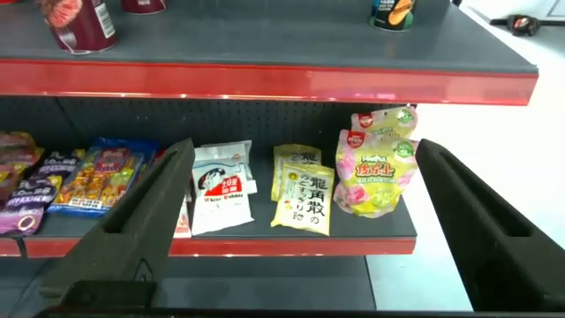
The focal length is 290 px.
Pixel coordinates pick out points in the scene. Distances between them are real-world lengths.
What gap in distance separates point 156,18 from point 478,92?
463 mm

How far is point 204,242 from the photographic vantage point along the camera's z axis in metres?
0.649

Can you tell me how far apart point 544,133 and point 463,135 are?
0.518 m

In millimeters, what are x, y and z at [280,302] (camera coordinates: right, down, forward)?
(-7, 467, 951)

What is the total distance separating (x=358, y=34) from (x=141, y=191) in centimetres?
41.5

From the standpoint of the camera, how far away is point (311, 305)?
94.6 centimetres

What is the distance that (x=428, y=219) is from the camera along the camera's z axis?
4.304 ft

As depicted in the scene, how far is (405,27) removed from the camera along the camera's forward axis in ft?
1.426

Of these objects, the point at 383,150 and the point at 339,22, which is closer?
the point at 339,22

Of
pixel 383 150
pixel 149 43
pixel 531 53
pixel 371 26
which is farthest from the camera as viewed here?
pixel 531 53

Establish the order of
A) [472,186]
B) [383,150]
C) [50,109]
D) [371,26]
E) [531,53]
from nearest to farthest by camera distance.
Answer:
1. [472,186]
2. [371,26]
3. [383,150]
4. [50,109]
5. [531,53]

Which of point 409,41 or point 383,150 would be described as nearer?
point 409,41

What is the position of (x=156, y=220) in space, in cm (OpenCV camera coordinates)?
(-3.7, 1.8, 8.6)

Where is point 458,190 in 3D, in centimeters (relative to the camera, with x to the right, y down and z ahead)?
(5.7, 1.0, 9.4)

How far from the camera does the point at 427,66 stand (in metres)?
0.353

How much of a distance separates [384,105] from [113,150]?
0.713 metres

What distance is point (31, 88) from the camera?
0.341m

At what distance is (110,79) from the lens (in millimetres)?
341

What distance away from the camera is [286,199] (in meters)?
0.698

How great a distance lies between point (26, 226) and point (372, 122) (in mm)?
813

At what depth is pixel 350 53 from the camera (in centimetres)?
37.1

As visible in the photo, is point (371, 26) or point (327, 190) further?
point (327, 190)

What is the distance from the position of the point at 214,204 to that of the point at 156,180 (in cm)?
59.9
